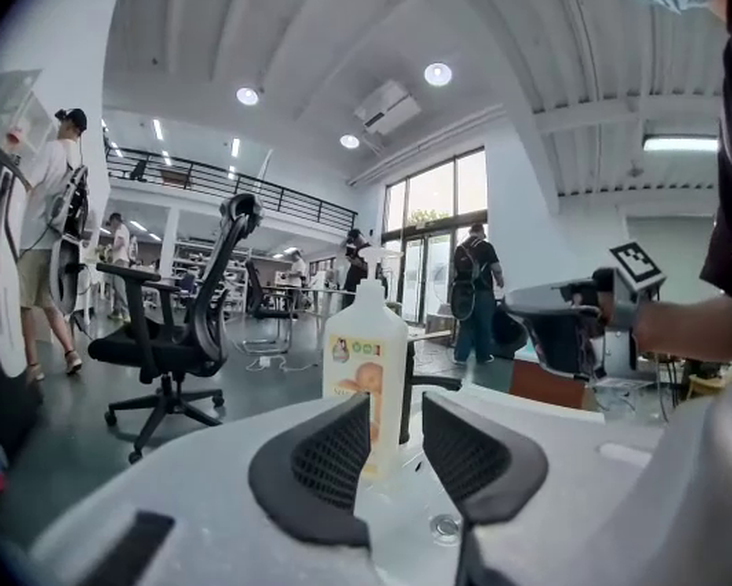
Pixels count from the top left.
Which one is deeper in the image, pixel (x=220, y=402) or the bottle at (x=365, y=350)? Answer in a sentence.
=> Comparing the bottle at (x=365, y=350) with pixel (x=220, y=402), the object at greater depth is pixel (x=220, y=402).
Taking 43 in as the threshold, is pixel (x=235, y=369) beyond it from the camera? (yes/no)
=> yes
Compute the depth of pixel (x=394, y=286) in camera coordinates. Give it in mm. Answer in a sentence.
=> The range from the camera to pixel (x=394, y=286) is 5782 mm.
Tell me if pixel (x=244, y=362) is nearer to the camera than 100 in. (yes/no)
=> yes
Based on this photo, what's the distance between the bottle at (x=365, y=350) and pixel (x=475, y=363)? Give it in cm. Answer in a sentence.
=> The real-world distance between the bottle at (x=365, y=350) and pixel (x=475, y=363) is approximately 270.0 cm.
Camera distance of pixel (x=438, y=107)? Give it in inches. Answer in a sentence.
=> Along the camera's viewing axis, pixel (x=438, y=107) is 153.9 in out.
